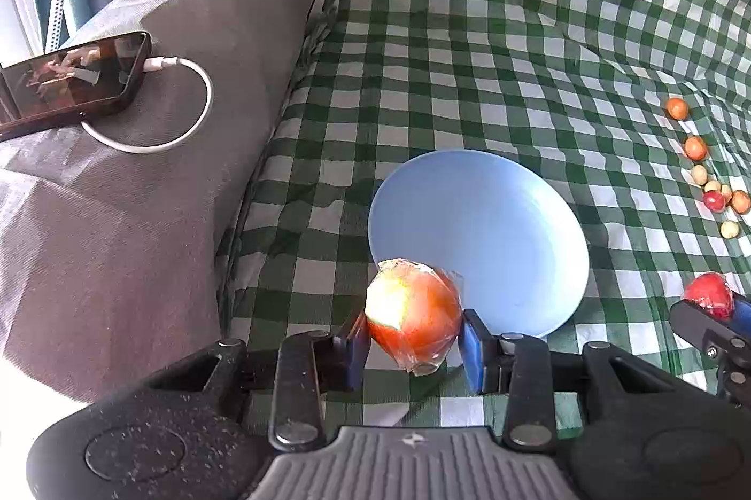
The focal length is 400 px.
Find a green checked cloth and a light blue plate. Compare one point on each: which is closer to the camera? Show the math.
Green checked cloth: at (524, 13), depth: about 55.6 cm
Light blue plate: at (467, 213), depth: about 36.9 cm
Depths: 36.9 < 55.6
Answer: light blue plate
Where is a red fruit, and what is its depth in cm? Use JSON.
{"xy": [708, 290], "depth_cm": 16.1}
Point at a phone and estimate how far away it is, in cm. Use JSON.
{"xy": [90, 80], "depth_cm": 17.2}
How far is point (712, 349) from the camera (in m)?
0.137
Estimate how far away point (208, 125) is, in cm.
24.2
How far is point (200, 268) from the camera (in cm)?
21.5
